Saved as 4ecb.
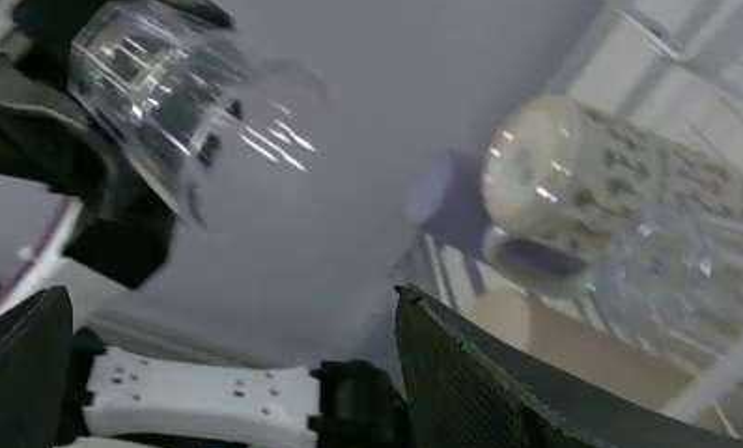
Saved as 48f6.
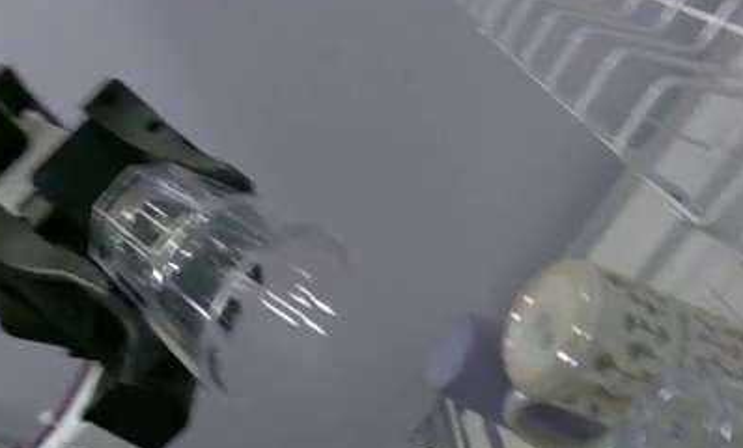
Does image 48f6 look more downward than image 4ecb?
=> no
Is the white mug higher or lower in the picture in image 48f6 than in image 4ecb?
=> lower
